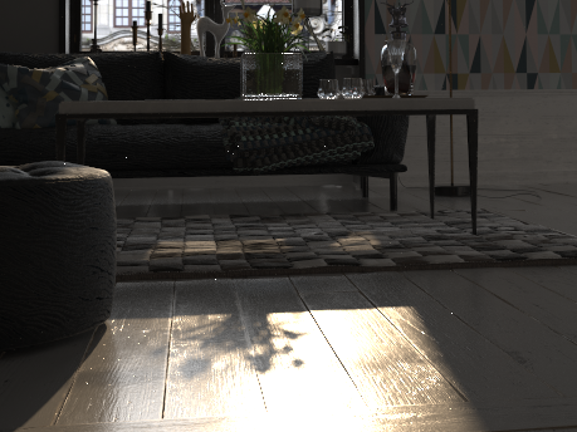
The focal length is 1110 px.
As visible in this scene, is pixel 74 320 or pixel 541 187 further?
pixel 541 187

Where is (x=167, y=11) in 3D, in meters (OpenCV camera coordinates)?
(-4.05, -6.80, 37.07)

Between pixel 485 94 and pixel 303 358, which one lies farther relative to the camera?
pixel 485 94

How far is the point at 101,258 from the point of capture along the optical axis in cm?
239

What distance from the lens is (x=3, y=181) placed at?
2185mm

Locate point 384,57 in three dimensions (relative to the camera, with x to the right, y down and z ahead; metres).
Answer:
(0.38, -0.63, 4.42)

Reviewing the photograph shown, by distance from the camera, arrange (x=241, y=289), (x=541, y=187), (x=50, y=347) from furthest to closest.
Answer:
(x=541, y=187), (x=241, y=289), (x=50, y=347)

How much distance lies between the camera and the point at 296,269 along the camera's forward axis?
10.6 ft

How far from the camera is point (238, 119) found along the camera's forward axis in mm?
5206

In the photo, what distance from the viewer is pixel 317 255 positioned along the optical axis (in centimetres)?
345

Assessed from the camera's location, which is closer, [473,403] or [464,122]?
[473,403]

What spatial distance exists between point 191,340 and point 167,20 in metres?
35.6

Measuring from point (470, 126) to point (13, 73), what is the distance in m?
2.35

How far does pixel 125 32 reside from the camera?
37.0m

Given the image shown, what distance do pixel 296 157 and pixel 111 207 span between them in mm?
2649

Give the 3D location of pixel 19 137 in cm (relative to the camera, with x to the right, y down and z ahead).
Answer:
(-119, -36, 506)

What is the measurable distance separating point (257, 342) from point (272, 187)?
186 inches

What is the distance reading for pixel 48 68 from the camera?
5366 mm

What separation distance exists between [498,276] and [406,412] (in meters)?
1.41

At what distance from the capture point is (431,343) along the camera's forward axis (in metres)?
2.24

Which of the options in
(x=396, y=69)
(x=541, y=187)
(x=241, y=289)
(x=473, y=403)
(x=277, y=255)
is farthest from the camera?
(x=541, y=187)

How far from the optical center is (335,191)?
6579 millimetres

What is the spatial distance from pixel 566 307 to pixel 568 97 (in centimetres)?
460
